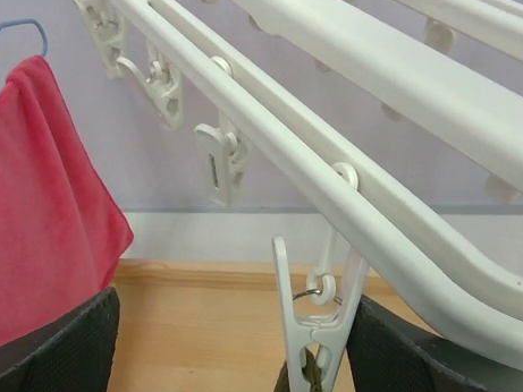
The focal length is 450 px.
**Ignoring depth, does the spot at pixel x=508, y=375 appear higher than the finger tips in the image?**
No.

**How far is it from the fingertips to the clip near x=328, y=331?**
That's about 0.040 meters.

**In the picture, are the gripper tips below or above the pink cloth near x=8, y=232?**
In the picture, the gripper tips are below the pink cloth near x=8, y=232.

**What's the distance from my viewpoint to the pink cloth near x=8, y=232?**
Estimated at 0.393 meters.

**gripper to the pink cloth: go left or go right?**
Should be left.

